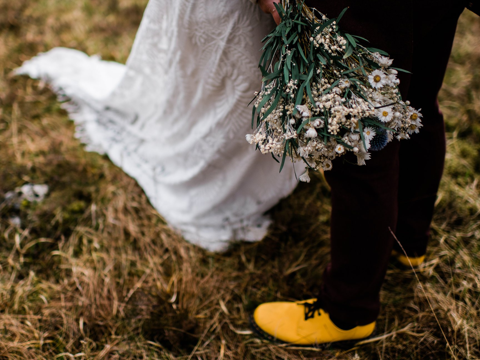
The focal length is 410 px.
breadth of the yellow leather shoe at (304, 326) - 114 millimetres
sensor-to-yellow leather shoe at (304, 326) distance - 998 millimetres
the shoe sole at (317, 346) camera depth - 998 millimetres
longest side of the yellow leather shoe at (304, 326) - 292 millimetres
